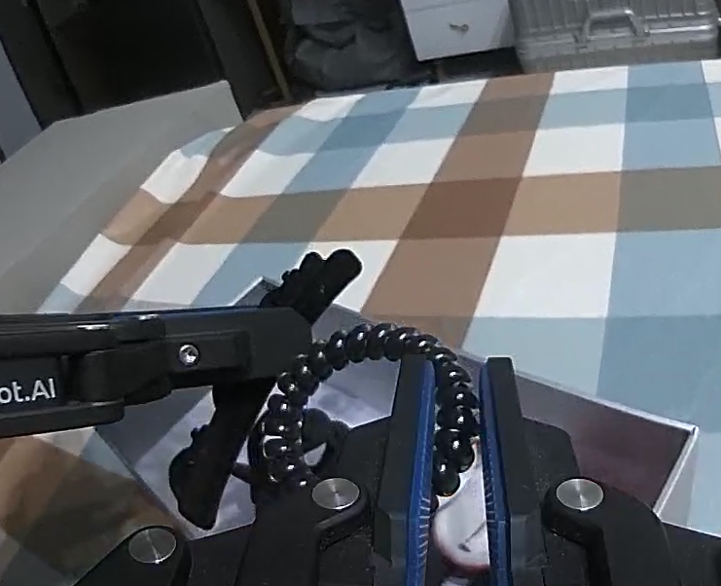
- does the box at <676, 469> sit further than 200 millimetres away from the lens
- no
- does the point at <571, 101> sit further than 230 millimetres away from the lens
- yes
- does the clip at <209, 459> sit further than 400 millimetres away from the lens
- no
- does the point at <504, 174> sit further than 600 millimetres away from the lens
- no
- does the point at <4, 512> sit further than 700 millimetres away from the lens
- no
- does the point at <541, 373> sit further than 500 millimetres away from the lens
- no
